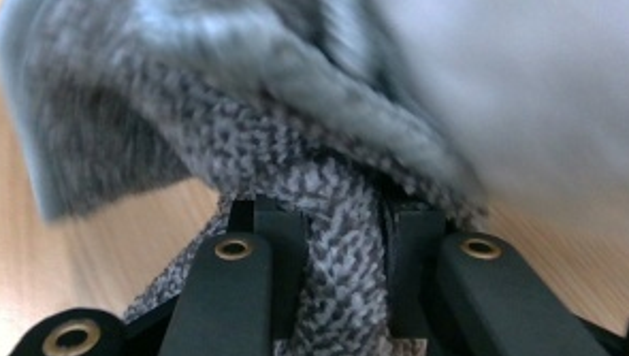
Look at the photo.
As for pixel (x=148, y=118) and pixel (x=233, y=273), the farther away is pixel (x=148, y=118).
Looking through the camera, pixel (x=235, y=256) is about 6.9 centimetres away.
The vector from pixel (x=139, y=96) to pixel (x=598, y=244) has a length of 15.1 centimetres.
